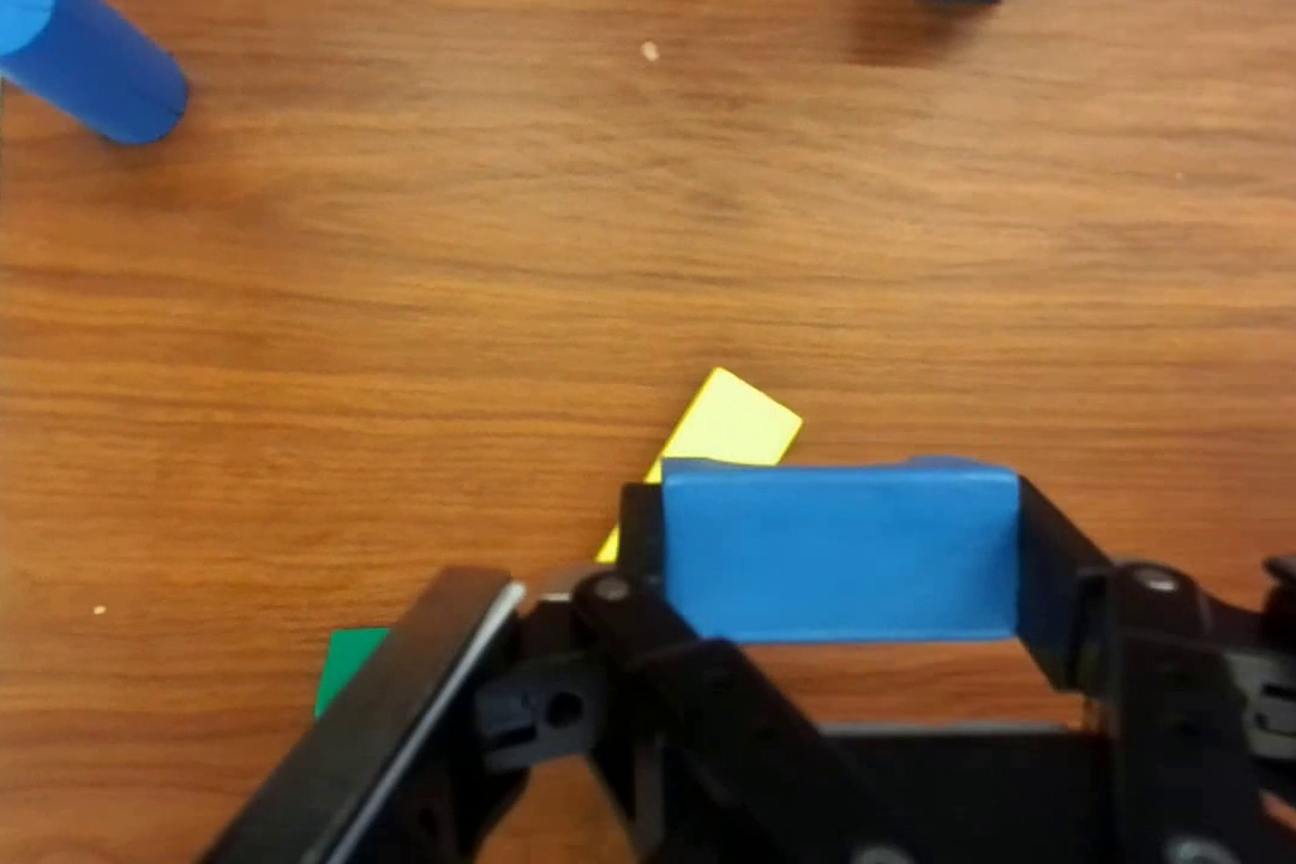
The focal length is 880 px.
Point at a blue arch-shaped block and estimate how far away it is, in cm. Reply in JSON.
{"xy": [839, 552], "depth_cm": 15.4}
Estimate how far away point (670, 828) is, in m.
0.09
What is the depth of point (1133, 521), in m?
0.27
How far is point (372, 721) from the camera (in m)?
0.09
